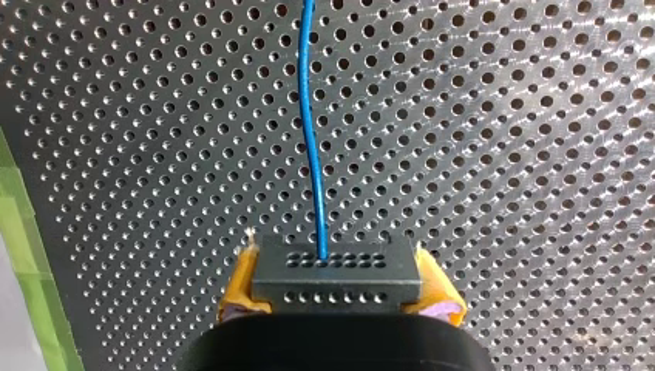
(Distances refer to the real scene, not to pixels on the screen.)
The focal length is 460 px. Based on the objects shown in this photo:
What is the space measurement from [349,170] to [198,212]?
0.136 metres

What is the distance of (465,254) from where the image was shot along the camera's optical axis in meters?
0.383

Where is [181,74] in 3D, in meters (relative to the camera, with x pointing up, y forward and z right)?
(0.094, 0.355, -0.112)

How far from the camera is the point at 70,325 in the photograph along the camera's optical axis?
1.542 feet

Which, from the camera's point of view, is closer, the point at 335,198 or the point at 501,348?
the point at 335,198

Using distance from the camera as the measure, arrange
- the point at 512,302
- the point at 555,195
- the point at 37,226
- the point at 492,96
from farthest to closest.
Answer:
1. the point at 37,226
2. the point at 512,302
3. the point at 555,195
4. the point at 492,96

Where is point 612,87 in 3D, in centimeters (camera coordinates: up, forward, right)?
(7.6, 32.0, 19.4)

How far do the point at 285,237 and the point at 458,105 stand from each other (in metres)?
0.176

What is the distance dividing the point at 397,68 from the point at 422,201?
10.7cm

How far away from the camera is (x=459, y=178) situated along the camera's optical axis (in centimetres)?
35.9

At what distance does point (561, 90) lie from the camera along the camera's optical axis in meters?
0.325

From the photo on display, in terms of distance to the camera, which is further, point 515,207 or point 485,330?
point 485,330

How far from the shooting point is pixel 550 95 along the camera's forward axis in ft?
1.072

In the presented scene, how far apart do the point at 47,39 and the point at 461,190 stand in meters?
0.339

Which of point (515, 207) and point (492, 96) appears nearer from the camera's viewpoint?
point (492, 96)

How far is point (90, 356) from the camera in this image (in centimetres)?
48.4

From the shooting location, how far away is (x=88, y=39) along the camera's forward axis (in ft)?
1.157

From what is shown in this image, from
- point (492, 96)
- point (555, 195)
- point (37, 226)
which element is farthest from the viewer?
point (37, 226)

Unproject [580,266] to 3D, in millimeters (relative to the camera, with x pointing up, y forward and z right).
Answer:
(-55, 375, 201)

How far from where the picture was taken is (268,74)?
1.152 ft

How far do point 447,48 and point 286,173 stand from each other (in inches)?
6.00

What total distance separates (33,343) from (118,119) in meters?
0.280

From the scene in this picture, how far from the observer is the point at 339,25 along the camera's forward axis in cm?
32.6
